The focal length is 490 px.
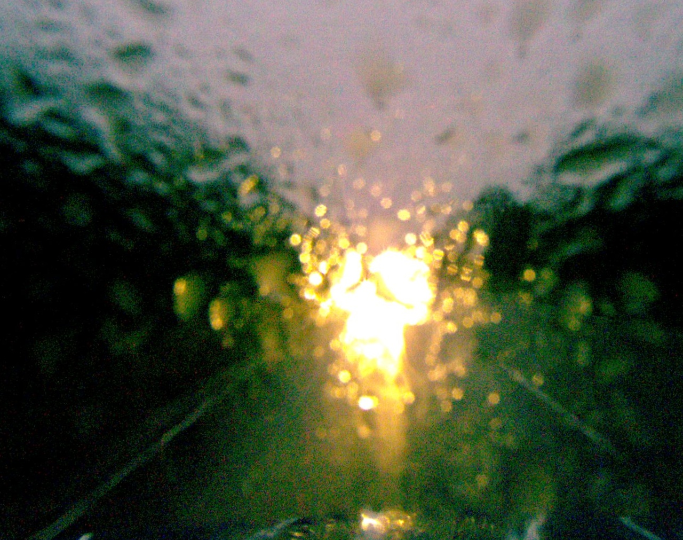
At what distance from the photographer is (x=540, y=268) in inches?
1181

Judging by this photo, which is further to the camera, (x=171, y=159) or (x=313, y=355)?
(x=171, y=159)

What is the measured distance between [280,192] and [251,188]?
889cm

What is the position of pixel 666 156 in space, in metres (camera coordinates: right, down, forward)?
(13.88, -4.83, 19.79)

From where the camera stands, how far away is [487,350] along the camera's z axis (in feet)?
30.3

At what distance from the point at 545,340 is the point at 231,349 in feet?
21.2

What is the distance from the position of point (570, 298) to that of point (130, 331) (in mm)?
17908

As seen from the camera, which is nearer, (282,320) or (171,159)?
(282,320)

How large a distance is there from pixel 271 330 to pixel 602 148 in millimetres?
22118

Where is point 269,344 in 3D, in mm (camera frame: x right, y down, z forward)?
(-1582, 1665, 10913)

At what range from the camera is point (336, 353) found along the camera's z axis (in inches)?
367

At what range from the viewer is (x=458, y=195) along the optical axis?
248 cm

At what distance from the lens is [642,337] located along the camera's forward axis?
943 centimetres

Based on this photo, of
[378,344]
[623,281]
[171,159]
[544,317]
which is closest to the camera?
[378,344]

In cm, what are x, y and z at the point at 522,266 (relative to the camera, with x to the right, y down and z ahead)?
(1283, -20, 3365)

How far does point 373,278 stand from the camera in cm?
2772

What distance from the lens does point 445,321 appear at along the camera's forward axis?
13.8 metres

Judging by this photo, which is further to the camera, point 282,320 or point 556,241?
point 556,241

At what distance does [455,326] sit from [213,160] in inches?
903

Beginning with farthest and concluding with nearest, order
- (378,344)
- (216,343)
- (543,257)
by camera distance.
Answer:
(543,257), (216,343), (378,344)

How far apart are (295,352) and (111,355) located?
15.6ft

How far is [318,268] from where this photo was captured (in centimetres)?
5054

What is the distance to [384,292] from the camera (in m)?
26.9
